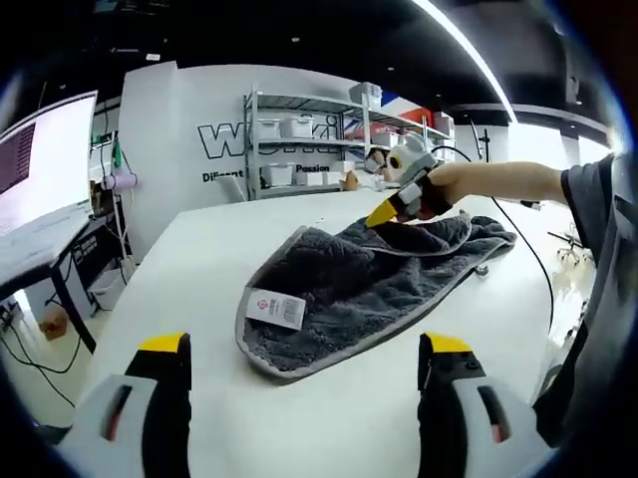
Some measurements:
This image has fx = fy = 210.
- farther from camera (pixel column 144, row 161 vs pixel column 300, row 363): Pixel column 144, row 161
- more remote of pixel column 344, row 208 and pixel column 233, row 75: Pixel column 233, row 75
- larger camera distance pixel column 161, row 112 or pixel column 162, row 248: Pixel column 161, row 112
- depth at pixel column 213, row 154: 2.26 metres
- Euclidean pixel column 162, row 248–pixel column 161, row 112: 2.44 metres
